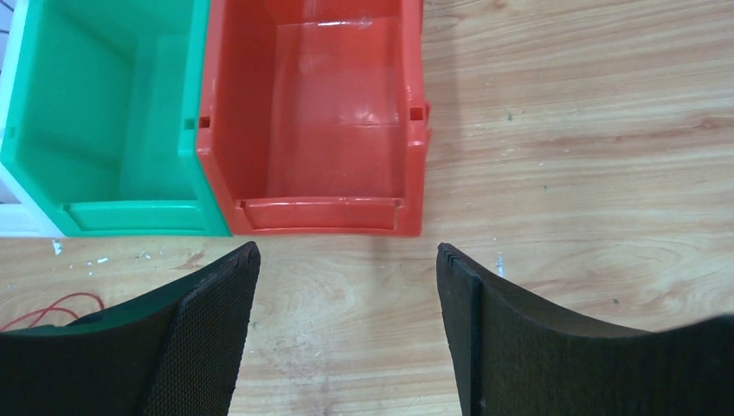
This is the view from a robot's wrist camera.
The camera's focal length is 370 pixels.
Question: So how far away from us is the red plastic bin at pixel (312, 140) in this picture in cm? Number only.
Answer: 27.2

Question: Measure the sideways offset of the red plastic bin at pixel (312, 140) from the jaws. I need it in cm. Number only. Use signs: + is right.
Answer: -3.2

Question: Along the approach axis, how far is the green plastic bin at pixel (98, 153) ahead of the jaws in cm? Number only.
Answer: 11.9

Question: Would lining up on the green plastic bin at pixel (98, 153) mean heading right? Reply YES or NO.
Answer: NO

